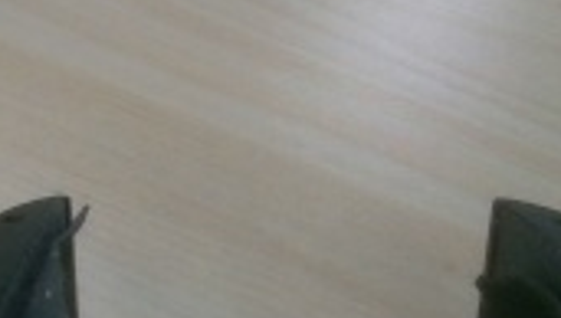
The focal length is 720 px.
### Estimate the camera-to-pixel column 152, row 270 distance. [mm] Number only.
143

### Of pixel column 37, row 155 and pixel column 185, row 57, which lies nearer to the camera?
pixel column 37, row 155

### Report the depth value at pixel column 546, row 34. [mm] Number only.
207

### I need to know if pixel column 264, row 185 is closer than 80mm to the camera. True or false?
false

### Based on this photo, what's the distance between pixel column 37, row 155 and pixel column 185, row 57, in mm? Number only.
48

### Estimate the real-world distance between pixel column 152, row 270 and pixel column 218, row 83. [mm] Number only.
56

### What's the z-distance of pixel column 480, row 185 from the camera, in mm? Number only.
169

